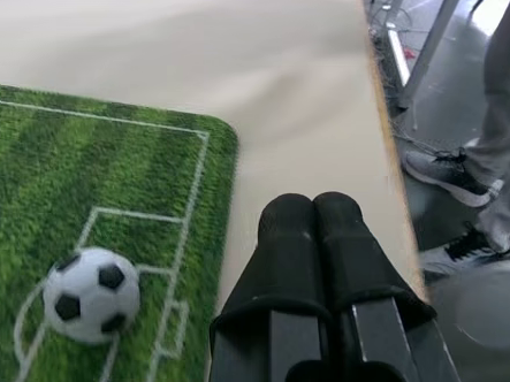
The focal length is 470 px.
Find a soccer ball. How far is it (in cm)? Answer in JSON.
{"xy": [91, 289], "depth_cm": 11.4}
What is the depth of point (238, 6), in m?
0.294
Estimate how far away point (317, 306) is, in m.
0.064
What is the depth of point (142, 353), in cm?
12.5
